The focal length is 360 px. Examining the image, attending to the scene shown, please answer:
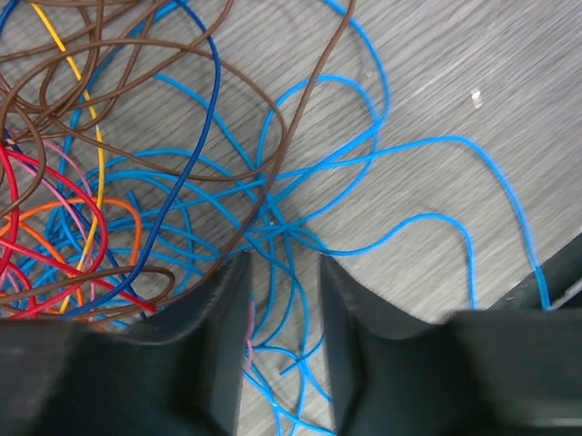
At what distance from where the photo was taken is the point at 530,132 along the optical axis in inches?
6.80

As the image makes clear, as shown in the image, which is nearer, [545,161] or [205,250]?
[205,250]

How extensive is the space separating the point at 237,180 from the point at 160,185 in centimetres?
3.0

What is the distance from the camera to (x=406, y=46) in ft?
0.500

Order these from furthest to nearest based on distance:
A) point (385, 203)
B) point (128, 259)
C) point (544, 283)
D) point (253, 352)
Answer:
point (544, 283)
point (385, 203)
point (128, 259)
point (253, 352)

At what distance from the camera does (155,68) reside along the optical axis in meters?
0.128

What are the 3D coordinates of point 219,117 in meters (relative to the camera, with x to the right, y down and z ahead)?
(-0.028, -0.040, 0.141)

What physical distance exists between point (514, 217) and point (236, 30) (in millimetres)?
158

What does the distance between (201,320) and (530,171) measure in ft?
0.580

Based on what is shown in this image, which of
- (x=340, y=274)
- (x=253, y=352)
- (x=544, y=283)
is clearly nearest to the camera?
(x=253, y=352)

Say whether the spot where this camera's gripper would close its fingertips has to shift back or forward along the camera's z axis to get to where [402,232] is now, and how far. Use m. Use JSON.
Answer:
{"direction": "forward", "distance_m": 0.019}

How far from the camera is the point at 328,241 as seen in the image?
16.1 centimetres

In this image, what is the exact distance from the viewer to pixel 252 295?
0.097 m

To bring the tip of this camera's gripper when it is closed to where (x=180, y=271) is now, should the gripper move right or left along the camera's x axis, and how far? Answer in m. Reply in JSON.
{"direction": "left", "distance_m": 0.043}

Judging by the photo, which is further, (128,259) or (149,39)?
(128,259)

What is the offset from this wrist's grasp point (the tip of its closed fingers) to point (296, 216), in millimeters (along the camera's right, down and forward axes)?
(6, -20, 6)

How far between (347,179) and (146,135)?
84 millimetres

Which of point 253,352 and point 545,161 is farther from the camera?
point 545,161

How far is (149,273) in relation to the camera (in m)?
0.145

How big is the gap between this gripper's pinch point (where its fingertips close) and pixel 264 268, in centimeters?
1.1

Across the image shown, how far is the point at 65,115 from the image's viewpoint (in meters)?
0.128

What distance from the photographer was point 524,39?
0.163 metres

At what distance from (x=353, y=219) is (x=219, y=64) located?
0.277 ft

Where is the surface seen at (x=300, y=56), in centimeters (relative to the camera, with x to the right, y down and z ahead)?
(0.4, -6.6, 14.4)

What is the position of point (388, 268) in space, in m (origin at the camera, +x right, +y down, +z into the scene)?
(0.046, 0.023, 0.170)

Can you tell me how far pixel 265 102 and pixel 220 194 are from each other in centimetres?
4.0

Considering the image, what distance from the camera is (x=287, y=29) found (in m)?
0.141
